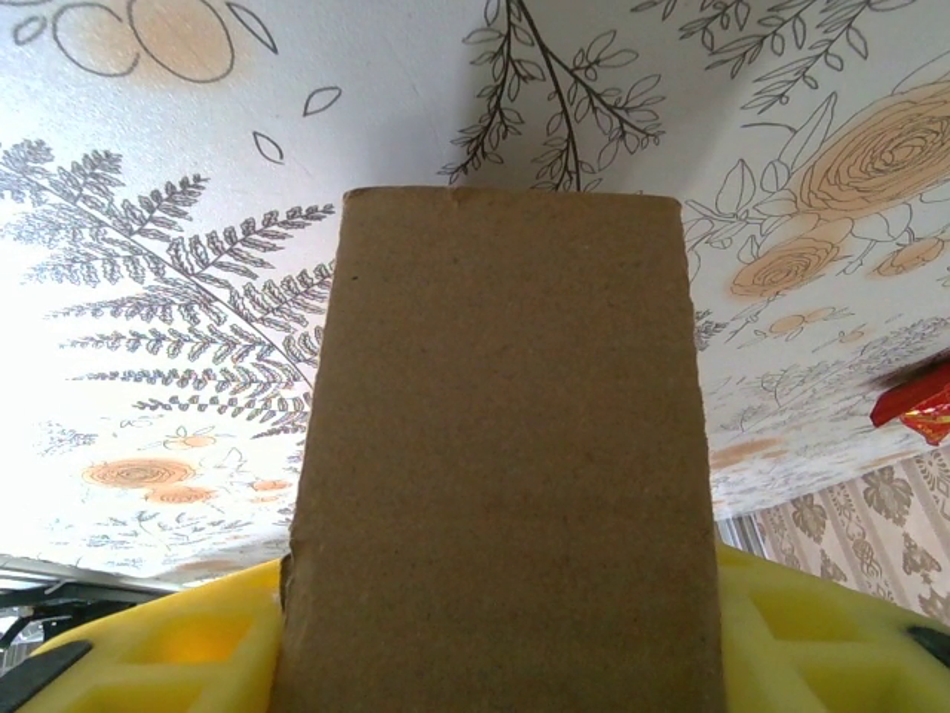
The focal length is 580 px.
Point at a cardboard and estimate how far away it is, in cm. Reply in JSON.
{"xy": [502, 531], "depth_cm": 7.0}
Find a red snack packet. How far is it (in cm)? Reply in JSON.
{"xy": [918, 401], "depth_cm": 25.2}
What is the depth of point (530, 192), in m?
0.082
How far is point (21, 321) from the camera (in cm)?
11.8
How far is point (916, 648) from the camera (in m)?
0.061
